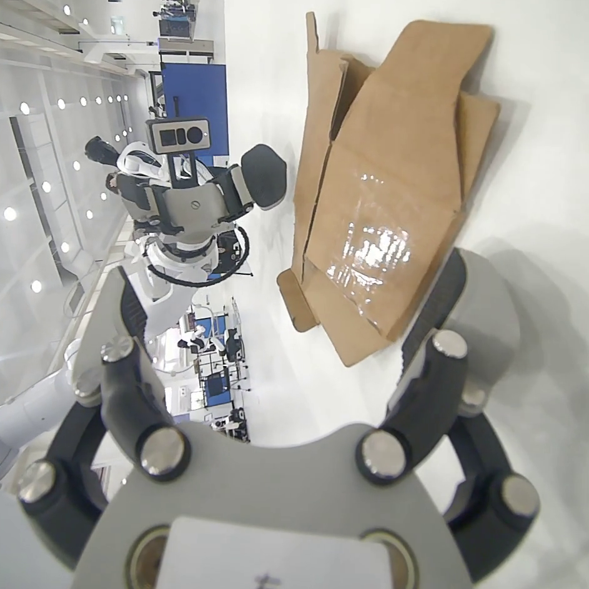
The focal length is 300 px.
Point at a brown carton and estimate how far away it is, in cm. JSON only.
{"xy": [395, 140], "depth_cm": 13.0}
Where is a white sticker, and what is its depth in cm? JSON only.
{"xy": [206, 558], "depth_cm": 4.3}
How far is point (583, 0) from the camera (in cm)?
6.8
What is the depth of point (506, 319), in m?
0.07
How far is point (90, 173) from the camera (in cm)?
662.2
